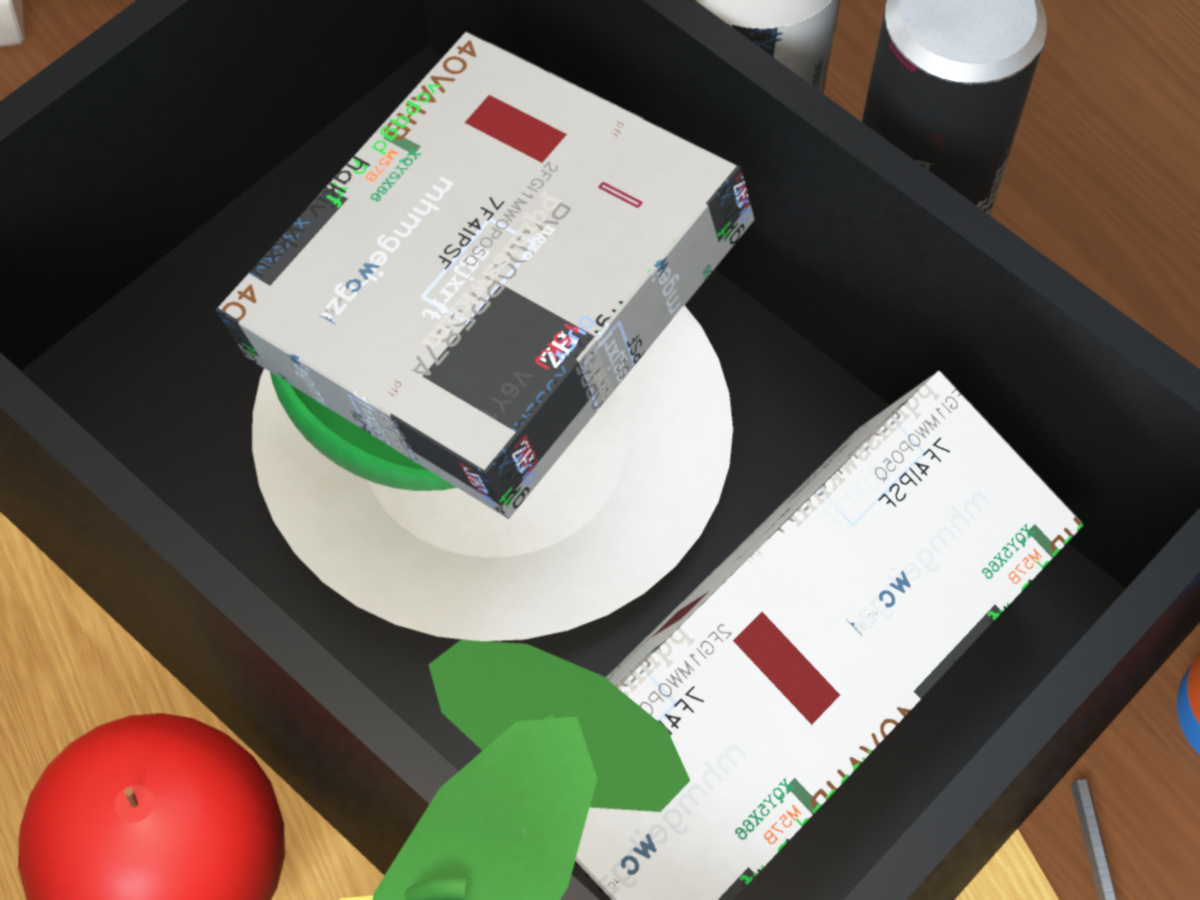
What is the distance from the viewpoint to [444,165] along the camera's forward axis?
0.74 meters

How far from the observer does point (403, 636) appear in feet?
2.53

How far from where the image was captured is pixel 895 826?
0.74 m

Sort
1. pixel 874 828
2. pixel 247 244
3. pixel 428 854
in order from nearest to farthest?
1. pixel 428 854
2. pixel 874 828
3. pixel 247 244

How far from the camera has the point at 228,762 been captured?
68.4 cm

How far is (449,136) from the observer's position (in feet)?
2.44

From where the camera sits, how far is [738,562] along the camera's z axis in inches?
27.97

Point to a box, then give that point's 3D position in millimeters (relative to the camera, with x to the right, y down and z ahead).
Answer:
(489, 269), at (-35, -57, 713)

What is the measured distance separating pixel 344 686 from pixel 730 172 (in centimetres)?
20.5

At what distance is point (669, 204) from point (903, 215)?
0.08m

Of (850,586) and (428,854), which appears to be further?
(850,586)

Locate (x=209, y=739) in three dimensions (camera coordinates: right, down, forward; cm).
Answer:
(-11.8, 8.8, 68.8)

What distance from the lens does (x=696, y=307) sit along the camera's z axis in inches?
32.94

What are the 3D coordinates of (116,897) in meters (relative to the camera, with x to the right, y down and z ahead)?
(-0.140, 0.130, 0.659)

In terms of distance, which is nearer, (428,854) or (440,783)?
(428,854)

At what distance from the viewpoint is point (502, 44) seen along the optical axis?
84.7cm

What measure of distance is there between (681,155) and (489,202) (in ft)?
0.21

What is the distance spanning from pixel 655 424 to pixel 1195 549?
0.21 meters
